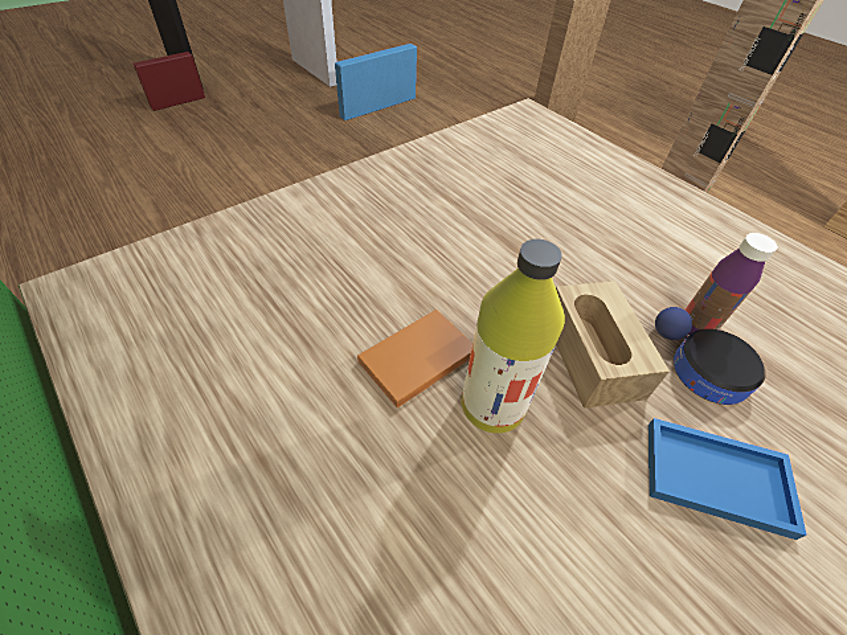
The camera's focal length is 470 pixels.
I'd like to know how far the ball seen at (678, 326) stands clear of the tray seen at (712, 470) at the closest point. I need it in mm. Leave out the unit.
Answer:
117
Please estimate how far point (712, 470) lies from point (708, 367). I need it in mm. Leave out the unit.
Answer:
109
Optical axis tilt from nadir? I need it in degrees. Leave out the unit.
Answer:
40
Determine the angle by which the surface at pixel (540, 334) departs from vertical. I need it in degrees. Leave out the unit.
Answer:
27
